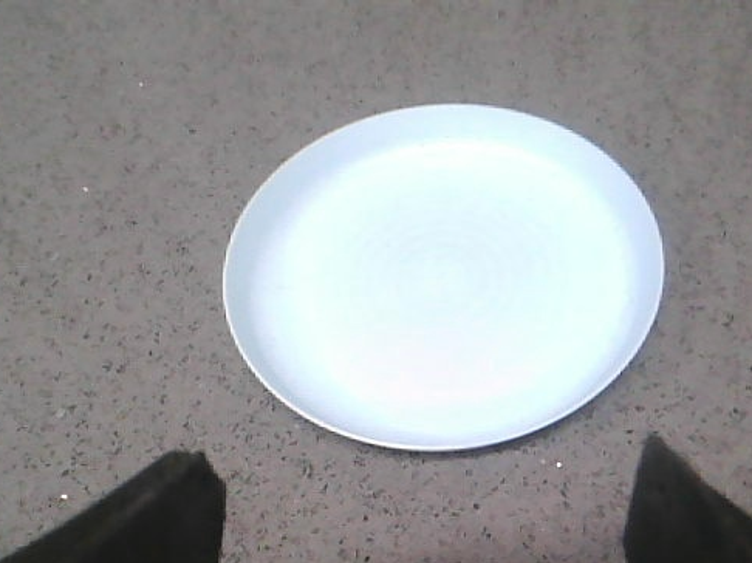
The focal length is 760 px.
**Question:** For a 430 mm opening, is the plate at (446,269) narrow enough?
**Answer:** Yes

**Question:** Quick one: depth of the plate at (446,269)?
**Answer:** About 343 mm from the camera.

